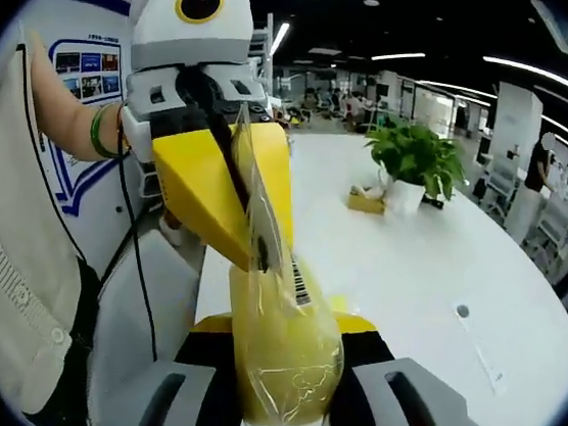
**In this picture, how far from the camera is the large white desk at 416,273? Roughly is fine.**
46 centimeters

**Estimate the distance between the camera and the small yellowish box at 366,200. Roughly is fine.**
69 centimeters

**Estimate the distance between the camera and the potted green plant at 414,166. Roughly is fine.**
54 centimeters

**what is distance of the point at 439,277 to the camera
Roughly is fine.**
44 centimeters

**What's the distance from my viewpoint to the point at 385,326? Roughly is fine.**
35 centimeters

